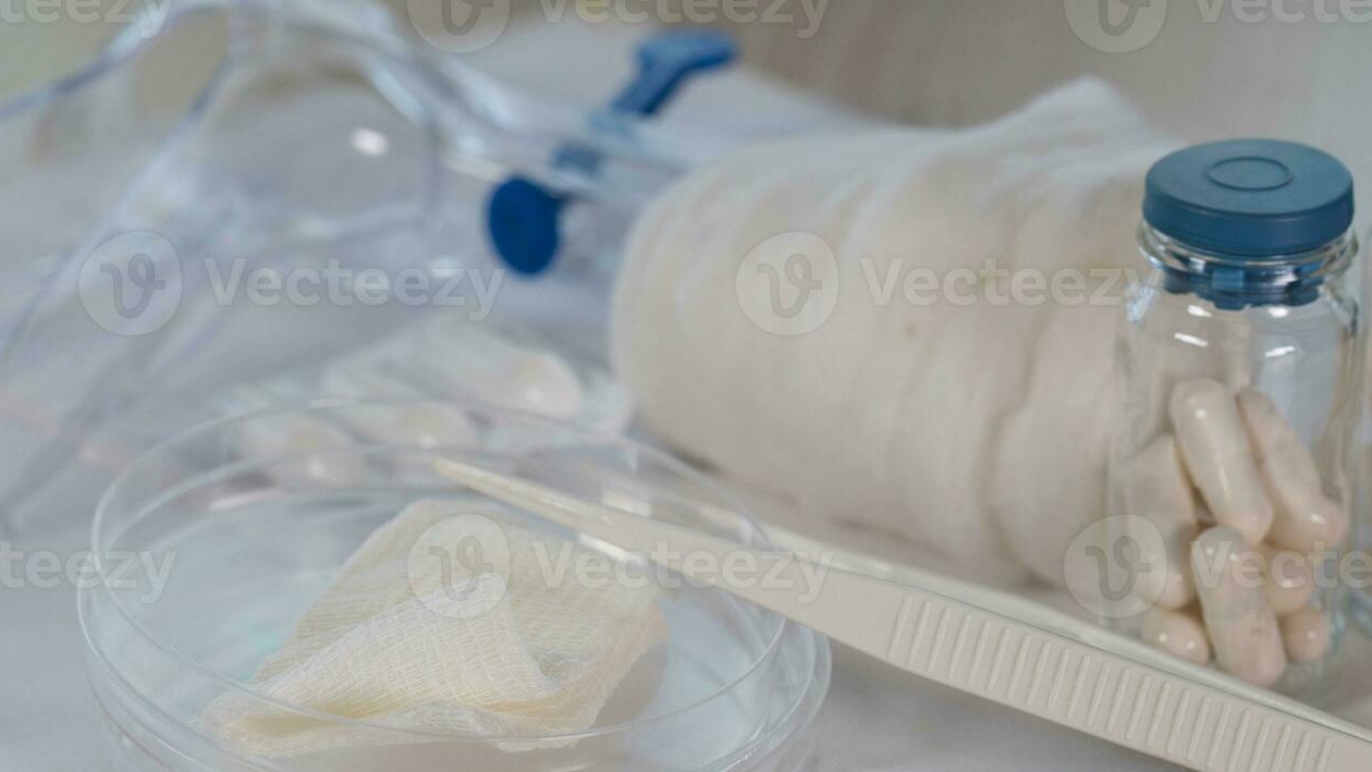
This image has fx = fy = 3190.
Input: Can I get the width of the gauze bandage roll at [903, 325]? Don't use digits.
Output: Seventy-one millimetres
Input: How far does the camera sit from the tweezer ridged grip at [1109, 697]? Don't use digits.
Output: Three hundred eighty-five millimetres
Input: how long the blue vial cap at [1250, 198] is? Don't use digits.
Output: Twenty-five millimetres
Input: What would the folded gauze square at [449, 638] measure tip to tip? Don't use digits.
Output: Fifty-eight millimetres
